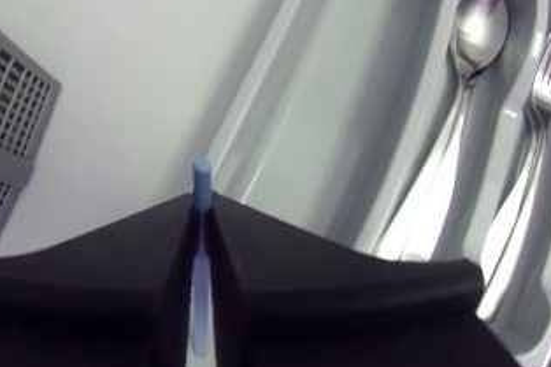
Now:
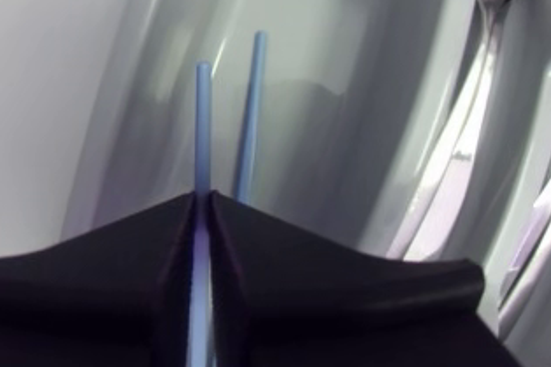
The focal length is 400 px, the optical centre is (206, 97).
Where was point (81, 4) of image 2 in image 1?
[201, 55]
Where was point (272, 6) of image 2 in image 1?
[328, 71]
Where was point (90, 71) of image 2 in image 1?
[203, 98]
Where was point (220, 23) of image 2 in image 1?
[295, 77]
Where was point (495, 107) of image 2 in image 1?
[468, 142]
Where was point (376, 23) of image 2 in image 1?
[390, 86]
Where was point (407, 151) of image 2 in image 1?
[406, 132]
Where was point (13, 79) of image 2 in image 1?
[140, 96]
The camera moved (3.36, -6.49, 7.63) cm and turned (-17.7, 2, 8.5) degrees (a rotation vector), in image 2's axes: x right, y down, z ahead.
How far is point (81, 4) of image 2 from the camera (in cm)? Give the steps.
Match in image 1: (201, 55)
Lens distortion: too large to triangulate
Estimated depth ≈ 17.1 cm
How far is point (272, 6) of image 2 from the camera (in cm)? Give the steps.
Match in image 1: (328, 71)
Lens distortion: small
Without the rotation = (328, 71) rotated by (17.7, -2, -8.5) degrees = (307, -77)
Shift in y = -77 - 6 = -83 px
Pixels from centre = -77 - 97 = -174 px
Depth = (focal length × move down - pixels from centre × move ahead) / shift = (400 × (-6.49) - (-174) × 7.63) / (-83) = (-2596 - (-1327.62)) / (-83) = -1268.38 / (-83) = 15.3 cm
